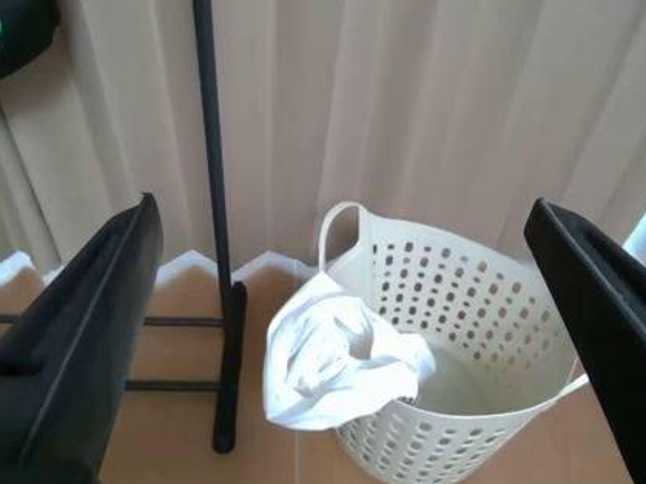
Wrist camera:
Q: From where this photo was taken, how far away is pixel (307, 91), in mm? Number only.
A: 989
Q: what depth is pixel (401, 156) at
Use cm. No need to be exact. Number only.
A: 110
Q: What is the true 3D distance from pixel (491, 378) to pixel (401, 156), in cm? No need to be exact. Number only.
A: 49
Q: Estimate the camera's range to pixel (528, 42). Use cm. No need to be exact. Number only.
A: 94
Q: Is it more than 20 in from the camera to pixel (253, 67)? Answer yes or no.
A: yes
